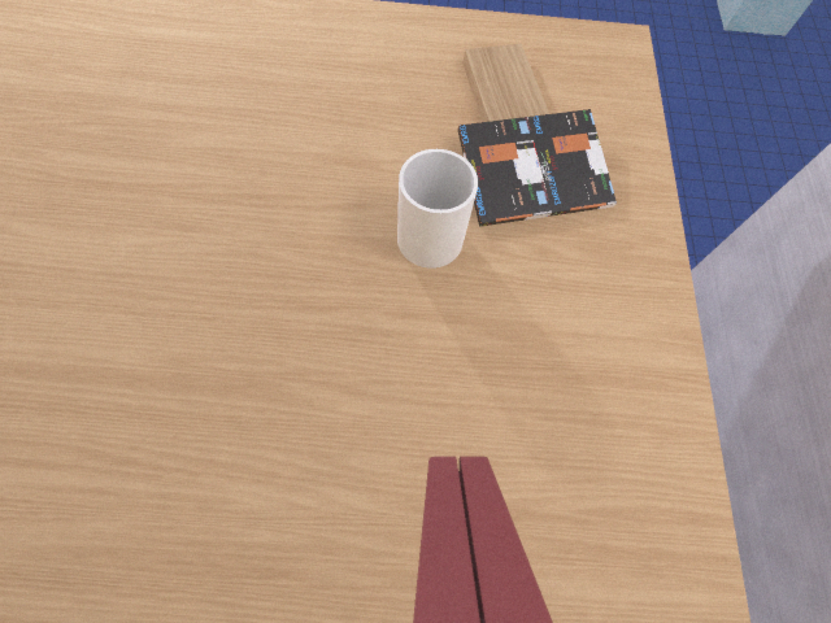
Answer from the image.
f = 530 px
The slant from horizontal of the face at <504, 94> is 0°.
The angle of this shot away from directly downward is 24°.
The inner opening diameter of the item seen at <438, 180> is 2 in.
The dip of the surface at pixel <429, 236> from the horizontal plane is 90°.
